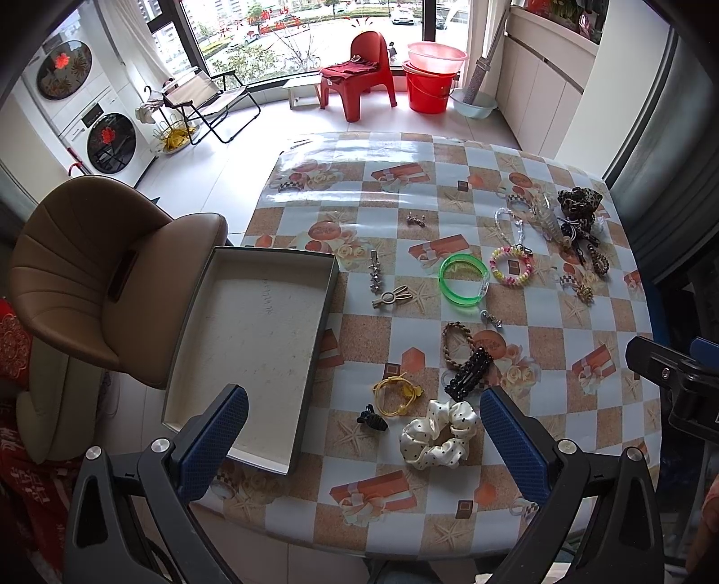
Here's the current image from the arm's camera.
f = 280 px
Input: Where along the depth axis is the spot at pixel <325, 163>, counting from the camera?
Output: 19.3 in
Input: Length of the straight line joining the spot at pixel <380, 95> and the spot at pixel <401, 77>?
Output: 8.4 in
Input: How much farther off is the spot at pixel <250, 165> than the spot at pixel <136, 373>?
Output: 34.4 in
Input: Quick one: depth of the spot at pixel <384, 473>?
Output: 11.5 in
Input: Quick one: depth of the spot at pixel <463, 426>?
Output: 10.8 in
